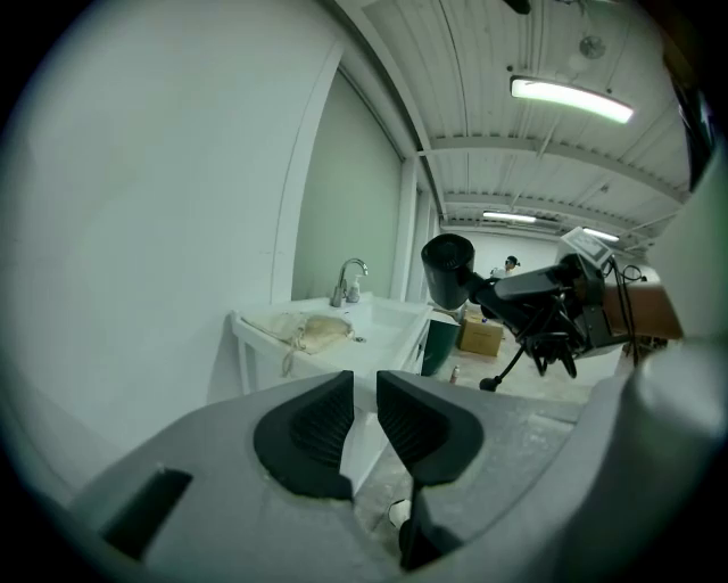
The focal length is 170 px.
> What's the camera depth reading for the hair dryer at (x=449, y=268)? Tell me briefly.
Estimated at 20.0cm.
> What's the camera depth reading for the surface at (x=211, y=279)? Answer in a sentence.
Its depth is about 41.0cm.
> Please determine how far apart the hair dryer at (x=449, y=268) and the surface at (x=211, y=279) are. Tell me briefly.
Close to 59.9cm.
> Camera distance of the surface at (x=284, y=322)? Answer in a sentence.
It's roughly 42.1cm from the lens.
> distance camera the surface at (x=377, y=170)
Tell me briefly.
Maybe 146.8cm.
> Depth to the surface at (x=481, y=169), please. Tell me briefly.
Roughly 230.0cm.
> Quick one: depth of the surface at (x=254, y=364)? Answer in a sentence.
That's 48.1cm.
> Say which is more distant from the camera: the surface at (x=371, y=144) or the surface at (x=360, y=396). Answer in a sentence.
The farther one is the surface at (x=371, y=144).
